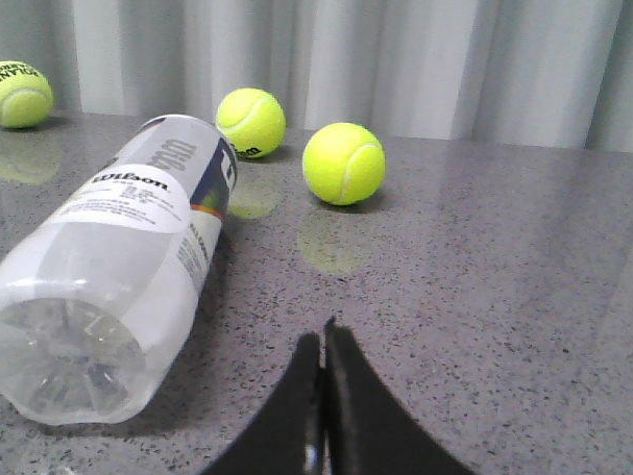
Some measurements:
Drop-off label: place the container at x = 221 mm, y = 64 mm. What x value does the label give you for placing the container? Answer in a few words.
221 mm
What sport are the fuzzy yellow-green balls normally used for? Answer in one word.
Tennis
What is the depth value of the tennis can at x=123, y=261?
roughly 0.191 meters
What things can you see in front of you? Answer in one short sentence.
I see three yellow-green balls and a clear container lying on a speckled surface, with a pale ridged backdrop behind them.
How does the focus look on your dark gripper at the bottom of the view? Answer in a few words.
Blurry and out of focus.
